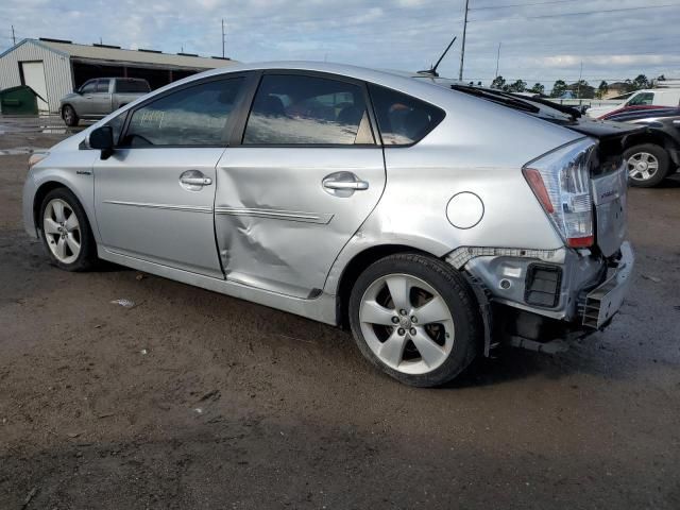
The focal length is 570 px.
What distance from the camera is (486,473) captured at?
244 centimetres

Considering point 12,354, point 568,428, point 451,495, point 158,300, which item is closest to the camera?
point 451,495

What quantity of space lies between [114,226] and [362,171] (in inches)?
85.2

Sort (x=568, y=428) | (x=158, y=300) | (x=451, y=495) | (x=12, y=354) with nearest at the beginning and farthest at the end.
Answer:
(x=451, y=495) < (x=568, y=428) < (x=12, y=354) < (x=158, y=300)

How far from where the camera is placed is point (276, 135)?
3.38 metres

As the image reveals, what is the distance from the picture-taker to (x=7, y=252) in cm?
527

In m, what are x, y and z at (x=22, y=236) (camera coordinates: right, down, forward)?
(-3.26, -0.19, 5.83)

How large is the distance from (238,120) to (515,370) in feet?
7.43

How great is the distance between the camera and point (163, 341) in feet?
11.7

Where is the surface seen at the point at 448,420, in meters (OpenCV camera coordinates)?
(0.54, 0.82, 2.82)

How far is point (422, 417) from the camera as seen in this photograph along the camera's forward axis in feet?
9.31

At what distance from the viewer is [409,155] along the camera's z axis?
114 inches

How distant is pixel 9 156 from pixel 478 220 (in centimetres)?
1198

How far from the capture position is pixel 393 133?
3.00 metres

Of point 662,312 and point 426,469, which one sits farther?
point 662,312

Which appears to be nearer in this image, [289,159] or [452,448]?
[452,448]

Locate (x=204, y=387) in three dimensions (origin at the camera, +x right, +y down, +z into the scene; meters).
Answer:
(-0.73, 0.71, 3.06)

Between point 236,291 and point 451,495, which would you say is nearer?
point 451,495

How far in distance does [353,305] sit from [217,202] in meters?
1.07

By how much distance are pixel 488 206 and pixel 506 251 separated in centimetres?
23

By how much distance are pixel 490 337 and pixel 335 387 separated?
2.93 ft

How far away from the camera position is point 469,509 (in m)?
2.22

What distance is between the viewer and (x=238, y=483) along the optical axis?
2.32m
